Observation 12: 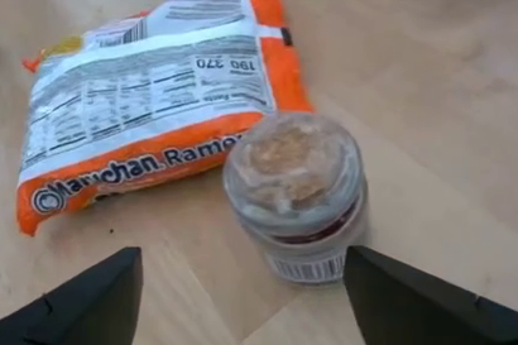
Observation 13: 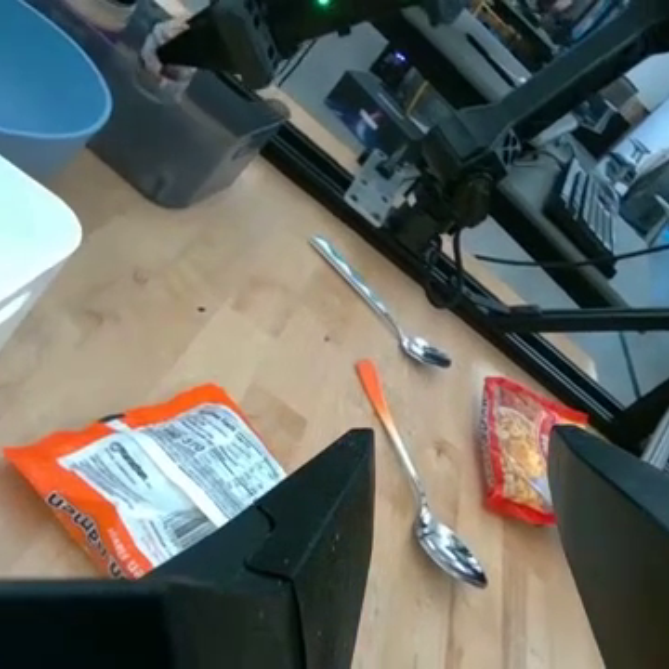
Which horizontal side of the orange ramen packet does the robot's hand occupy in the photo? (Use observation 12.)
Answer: right
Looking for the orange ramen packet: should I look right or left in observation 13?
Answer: left
